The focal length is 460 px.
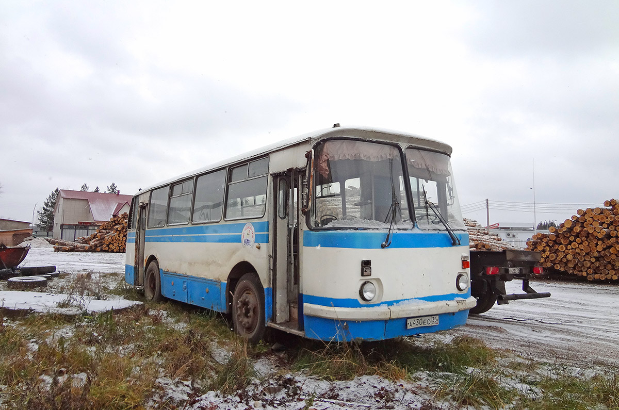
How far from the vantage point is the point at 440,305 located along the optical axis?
213 inches

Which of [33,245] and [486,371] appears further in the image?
[33,245]

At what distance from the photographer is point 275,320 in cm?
594

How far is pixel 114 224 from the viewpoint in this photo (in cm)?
3278

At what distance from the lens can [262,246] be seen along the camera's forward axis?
6.34 m

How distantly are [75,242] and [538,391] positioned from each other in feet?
119

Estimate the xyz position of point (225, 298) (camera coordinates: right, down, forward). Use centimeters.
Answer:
(-132, 147, 726)

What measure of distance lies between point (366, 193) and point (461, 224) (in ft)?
5.54

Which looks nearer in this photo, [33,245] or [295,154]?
[295,154]

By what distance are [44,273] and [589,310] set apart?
15735 mm

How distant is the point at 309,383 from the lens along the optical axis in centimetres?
474

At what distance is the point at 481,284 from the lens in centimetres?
813

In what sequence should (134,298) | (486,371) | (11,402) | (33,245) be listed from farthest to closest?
(33,245)
(134,298)
(486,371)
(11,402)

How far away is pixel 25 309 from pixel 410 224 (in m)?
6.51

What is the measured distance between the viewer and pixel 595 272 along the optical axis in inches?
572

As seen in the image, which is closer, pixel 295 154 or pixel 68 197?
pixel 295 154

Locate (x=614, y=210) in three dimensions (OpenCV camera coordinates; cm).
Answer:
(947, 18, 1430)

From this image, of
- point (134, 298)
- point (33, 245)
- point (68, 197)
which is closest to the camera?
point (134, 298)

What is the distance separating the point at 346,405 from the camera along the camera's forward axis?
419 centimetres

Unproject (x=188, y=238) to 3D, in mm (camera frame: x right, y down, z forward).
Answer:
(-2343, 647, 8891)

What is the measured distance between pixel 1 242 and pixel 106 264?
653 cm

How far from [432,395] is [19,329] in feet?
18.4

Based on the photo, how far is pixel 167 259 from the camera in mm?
9938
